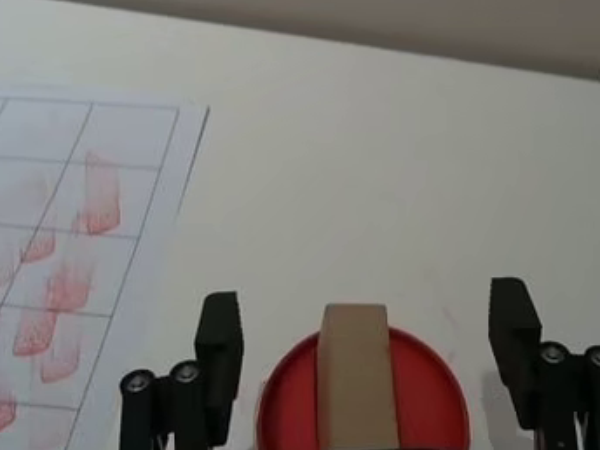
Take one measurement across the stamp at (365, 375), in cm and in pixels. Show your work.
Real size ≈ 2.0 cm
Opposite edges: (319, 379), (392, 374)
Size in the image = √((392 - 319)² + (379 - 374)²) = 73 px
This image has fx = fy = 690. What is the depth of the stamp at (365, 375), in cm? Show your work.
Distance = focal length × real size / size in the image = 690 × 2.0 / 73 = 18.9 cm
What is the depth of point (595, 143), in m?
0.294
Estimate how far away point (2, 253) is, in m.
0.256
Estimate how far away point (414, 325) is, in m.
0.243
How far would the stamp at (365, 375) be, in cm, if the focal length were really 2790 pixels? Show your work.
Distance = focal length × real size / size in the image = 2790 × 2.0 / 73 = 76.4 cm
